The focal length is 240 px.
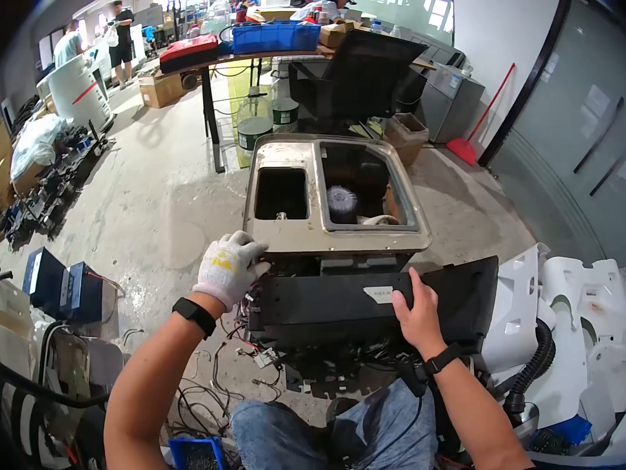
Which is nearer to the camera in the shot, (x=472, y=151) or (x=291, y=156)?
(x=291, y=156)

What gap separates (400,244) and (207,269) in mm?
351

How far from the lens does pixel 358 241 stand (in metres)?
0.450

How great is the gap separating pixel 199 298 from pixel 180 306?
3.0 centimetres

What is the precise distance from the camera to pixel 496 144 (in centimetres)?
165.2

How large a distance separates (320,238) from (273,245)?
87mm

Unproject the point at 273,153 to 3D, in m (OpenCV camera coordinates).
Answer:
(-0.099, -0.200, 0.569)

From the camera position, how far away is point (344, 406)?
72.1cm

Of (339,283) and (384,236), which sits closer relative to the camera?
(339,283)

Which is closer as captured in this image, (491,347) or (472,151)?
(491,347)

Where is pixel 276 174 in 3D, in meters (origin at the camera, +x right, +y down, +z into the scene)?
(-0.268, -0.449, 1.735)

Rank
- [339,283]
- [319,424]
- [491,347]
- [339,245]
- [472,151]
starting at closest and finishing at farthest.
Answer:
[339,283]
[339,245]
[491,347]
[319,424]
[472,151]

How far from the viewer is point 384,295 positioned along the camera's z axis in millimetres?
390

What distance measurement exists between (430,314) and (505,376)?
54.6 centimetres

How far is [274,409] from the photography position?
412 mm

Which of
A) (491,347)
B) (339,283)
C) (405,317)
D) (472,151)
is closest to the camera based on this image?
(405,317)

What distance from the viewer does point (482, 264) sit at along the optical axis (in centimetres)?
76.6

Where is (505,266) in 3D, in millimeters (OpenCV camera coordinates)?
(733, 111, 702)

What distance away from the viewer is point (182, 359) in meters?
0.245

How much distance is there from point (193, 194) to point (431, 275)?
131.8 cm

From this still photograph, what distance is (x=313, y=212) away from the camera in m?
0.482

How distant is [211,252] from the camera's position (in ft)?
1.109

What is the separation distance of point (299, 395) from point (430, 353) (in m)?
0.649
